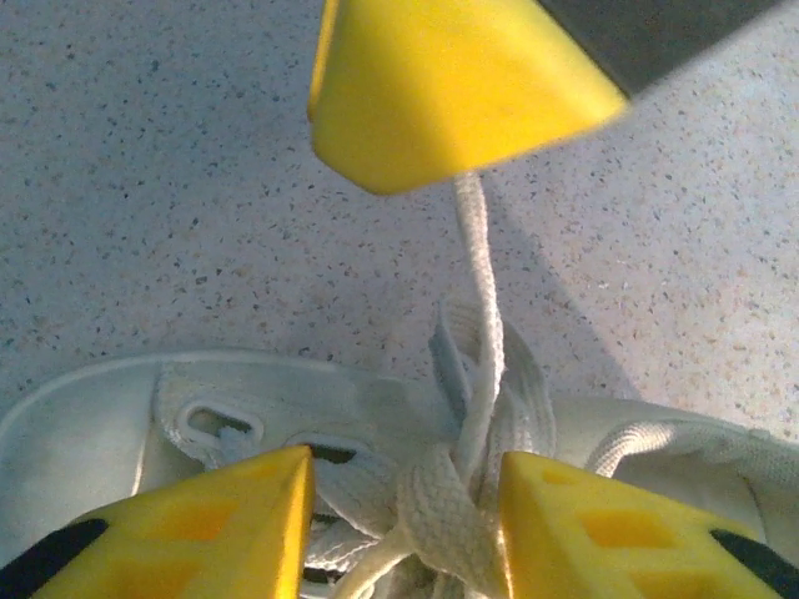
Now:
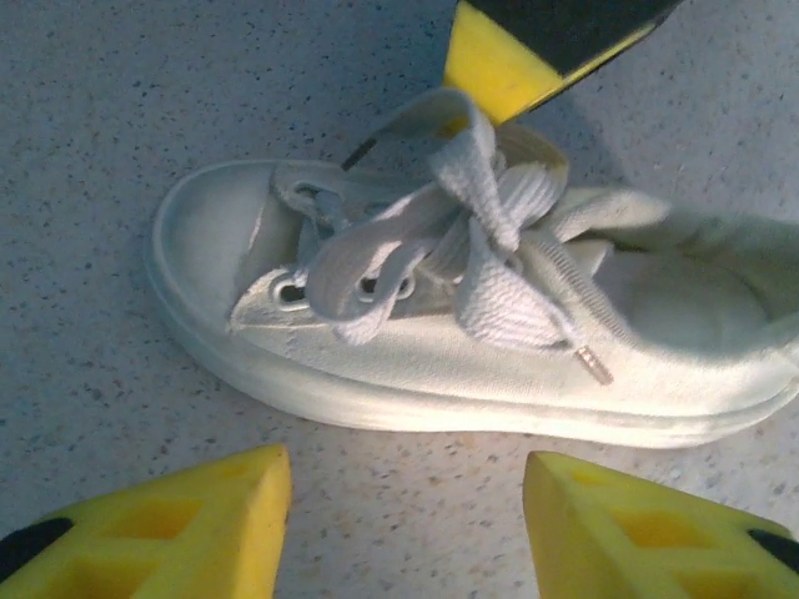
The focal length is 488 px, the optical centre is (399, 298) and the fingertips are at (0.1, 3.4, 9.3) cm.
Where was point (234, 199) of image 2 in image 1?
[96, 442]
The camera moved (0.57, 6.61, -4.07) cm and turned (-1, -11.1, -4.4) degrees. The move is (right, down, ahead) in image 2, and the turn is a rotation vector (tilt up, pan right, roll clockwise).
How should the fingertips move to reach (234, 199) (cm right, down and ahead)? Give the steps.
Match in image 1: (96, 442)
Lens distortion: small
With the camera's turn undone = (96, 442) rotated by (1, 11.1, 4.4) degrees = (207, 402)
Parallax in y = 402 - 199 = 203 px
Pixels from centre = 402 - 298 = 104 px
Depth = (focal length * move down - pixels from centre * move ahead) / parallax = (488 * 6.61 - 104 * (-4.07)) / 203 = (3225.68 - (-423.28)) / 203 = 3648.96 / 203 = 18.0 cm
Right of the camera = (x - centre x) * depth / focal length = (234 - 399) * 18.0 / 488 = -6.1 cm
Down from the camera = (y - centre y) * depth / focal length = (199 - 298) * 18.0 / 488 = -3.7 cm
From the fingertips = (right, down, depth) - fingertips = (-6.1, -3.7, 18.0) - (0.1, 3.4, 9.3) = (-6.2, -7.1, 8.7) cm
Would closing now pinch that exact spot? no
